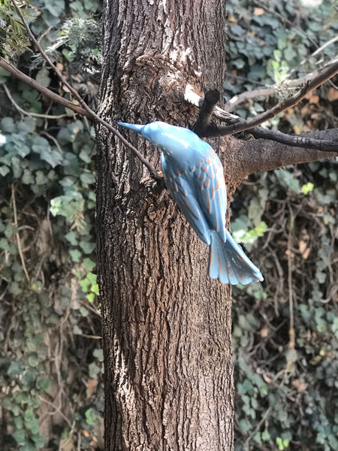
From where this photo was taken, how far away is the ceramic bird figurine? Roughly is fine. -> About 0.80 m from the camera.
